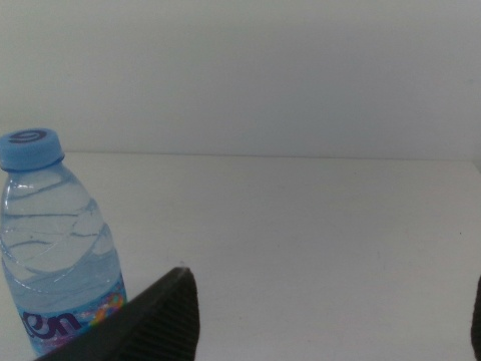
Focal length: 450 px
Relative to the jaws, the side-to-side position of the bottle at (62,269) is fifteen centimetres to the left.
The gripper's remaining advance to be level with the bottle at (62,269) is thirteen centimetres.
